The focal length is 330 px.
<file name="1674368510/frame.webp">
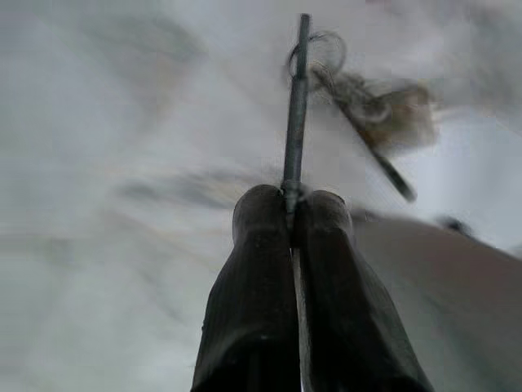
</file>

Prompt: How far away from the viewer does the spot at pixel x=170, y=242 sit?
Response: Around 26.5 inches.

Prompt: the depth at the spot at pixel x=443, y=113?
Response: Around 25.0 inches.

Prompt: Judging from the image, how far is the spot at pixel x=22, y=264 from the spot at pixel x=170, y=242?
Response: Around 17.5 inches.

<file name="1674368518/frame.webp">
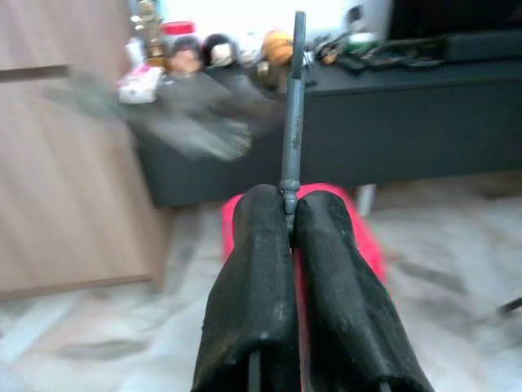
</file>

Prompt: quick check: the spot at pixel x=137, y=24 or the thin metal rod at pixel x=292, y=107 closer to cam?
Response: The thin metal rod at pixel x=292, y=107.

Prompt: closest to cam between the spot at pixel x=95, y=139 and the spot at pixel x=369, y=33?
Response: The spot at pixel x=95, y=139.

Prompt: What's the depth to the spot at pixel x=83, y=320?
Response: Around 37.8 inches.

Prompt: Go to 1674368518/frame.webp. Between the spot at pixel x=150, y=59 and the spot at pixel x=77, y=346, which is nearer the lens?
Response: The spot at pixel x=77, y=346.

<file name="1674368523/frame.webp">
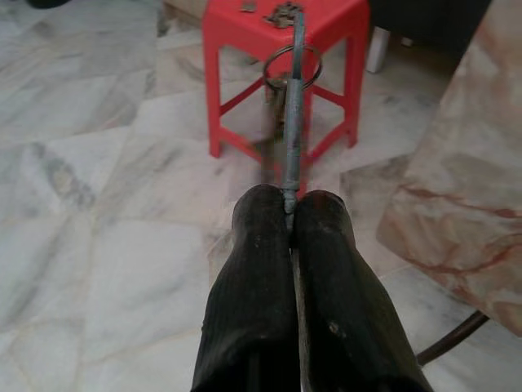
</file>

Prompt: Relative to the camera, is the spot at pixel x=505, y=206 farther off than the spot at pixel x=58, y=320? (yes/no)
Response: No.

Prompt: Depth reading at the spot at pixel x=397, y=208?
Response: Around 18.1 inches.

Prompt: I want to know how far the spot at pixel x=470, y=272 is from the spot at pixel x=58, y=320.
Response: Around 32.9 inches.

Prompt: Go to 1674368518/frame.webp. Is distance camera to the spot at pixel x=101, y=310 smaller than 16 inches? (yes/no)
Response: No.

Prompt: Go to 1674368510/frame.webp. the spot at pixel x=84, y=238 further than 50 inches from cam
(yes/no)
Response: No.

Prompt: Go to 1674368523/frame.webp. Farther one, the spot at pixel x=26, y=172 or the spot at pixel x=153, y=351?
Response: The spot at pixel x=26, y=172.

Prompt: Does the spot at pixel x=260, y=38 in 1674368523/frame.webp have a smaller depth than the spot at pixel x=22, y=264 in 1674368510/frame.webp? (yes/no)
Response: Yes.

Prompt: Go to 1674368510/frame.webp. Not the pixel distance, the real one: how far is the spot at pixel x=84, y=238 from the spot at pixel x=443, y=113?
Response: Around 32.7 inches.

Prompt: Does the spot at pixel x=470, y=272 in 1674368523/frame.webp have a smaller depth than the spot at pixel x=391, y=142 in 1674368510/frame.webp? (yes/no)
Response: Yes.

